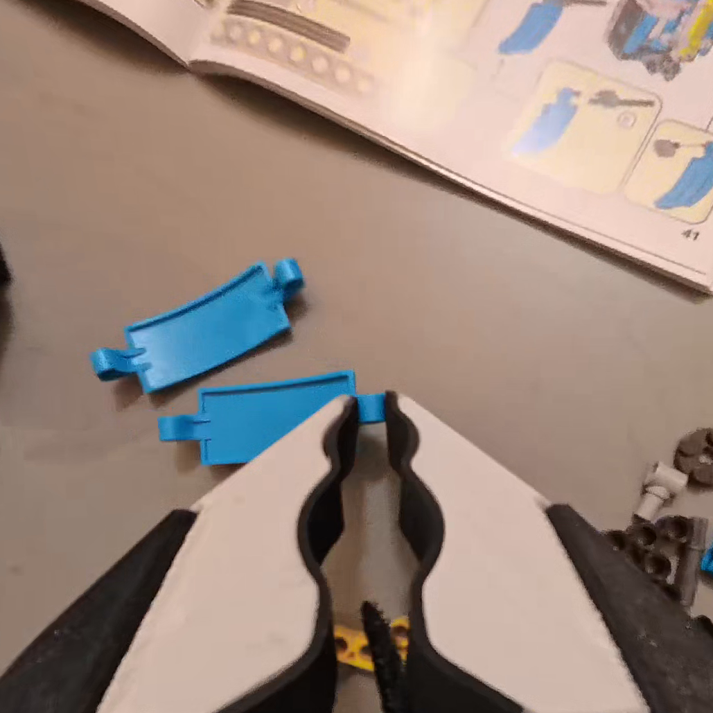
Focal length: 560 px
<question>is the point at (213, 659) closer than 2.7 cm to the camera
[1] Yes
[2] No</question>
<answer>[2]</answer>
<question>Please report the distance between the lens and the point at (590, 472).
[1] 8.8 cm
[2] 15.3 cm</question>
<answer>[2]</answer>
<question>farther from camera: the point at (646, 709) or the point at (379, 614)?
[1] the point at (646, 709)
[2] the point at (379, 614)</question>
<answer>[2]</answer>
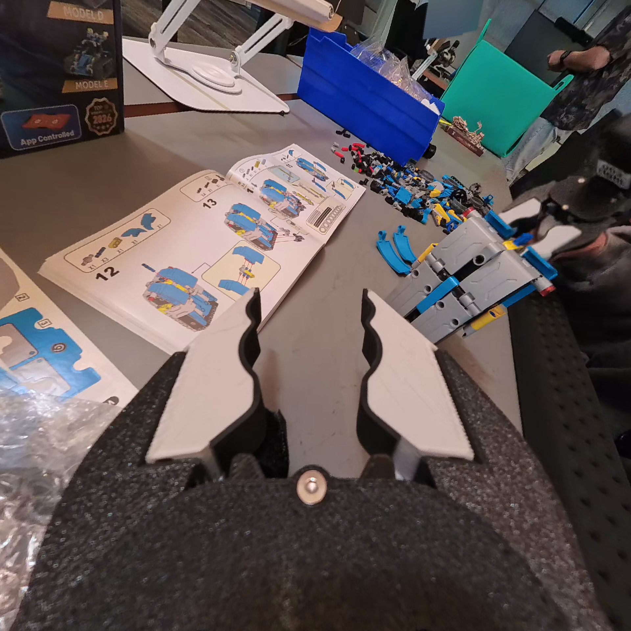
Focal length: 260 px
<question>is the point at (564, 454) closer than 10 cm to the camera
[1] Yes
[2] No</question>
<answer>[2]</answer>
<question>Please report the distance between the lens and the point at (341, 435).
[1] 17.5 cm
[2] 47.7 cm
[3] 78.7 cm
[4] 28.9 cm</question>
<answer>[1]</answer>
<question>farther from camera: the point at (568, 331) or the point at (282, 549)?
[1] the point at (568, 331)
[2] the point at (282, 549)</question>
<answer>[1]</answer>
